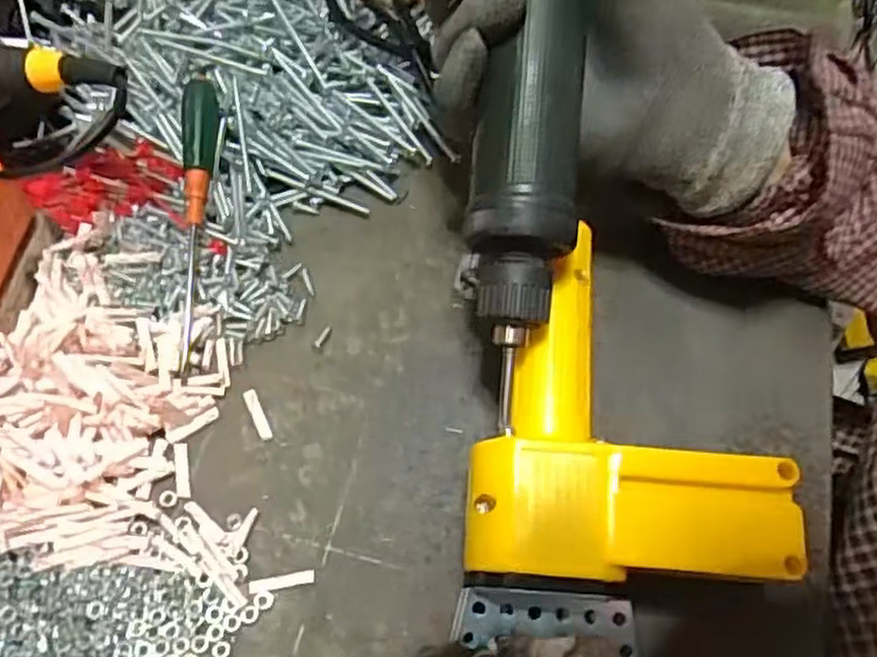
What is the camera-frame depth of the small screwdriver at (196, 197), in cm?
34.9
